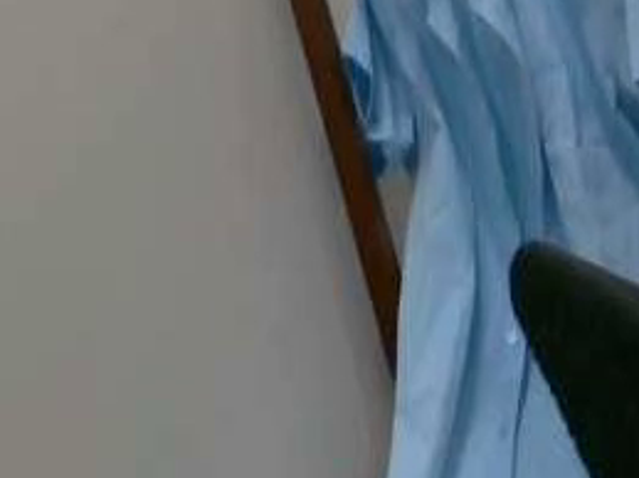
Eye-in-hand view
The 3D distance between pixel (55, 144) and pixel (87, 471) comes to 27.1 cm.
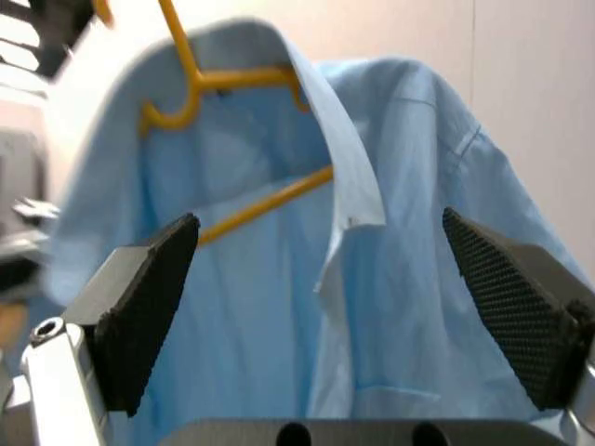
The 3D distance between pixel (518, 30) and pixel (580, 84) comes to 13.0 cm.
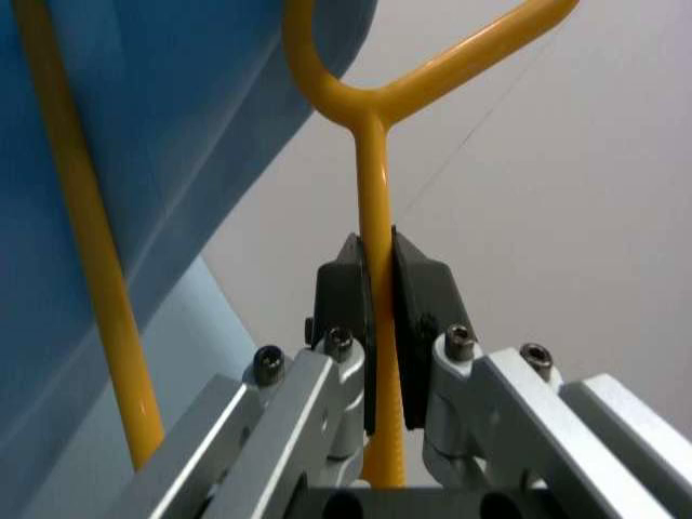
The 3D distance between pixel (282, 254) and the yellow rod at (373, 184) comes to 54.8 cm.
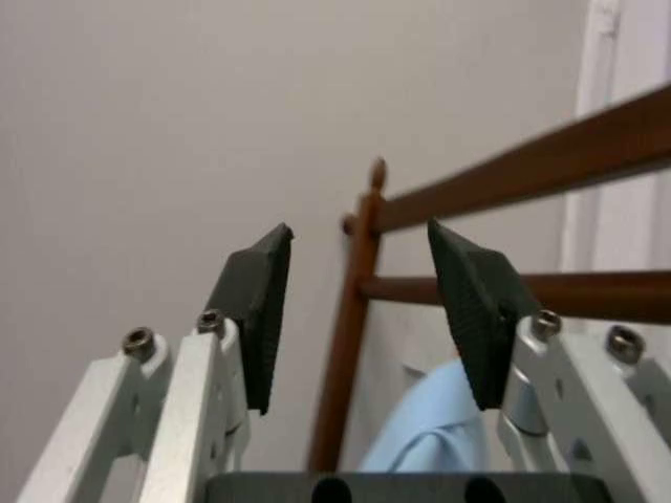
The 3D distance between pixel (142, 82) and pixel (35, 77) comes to 14.5 cm.
